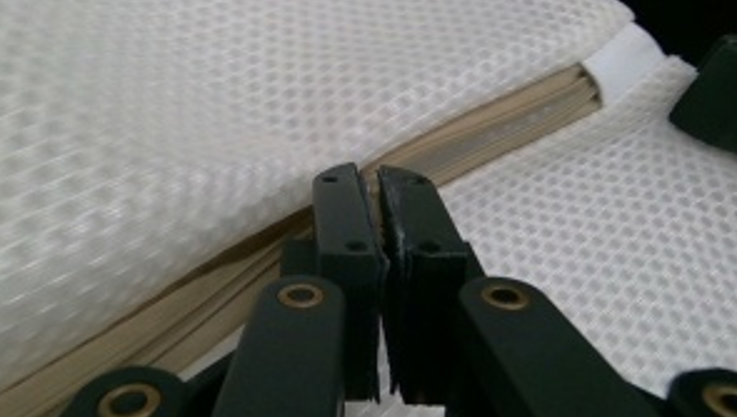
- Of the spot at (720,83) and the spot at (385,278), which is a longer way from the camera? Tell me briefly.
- It would be the spot at (720,83).
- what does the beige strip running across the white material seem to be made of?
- it looks like it's made of woven fabric tape.
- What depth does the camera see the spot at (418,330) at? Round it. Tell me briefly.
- Its depth is about 8 cm.
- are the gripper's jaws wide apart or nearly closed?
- they're nearly closed, with just a thin gap between them.
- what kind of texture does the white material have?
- it has a bumpy mesh texture with rows of little dimples.
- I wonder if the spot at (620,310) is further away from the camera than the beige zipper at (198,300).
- Yes
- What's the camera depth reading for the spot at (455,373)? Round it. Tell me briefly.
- 8 cm.
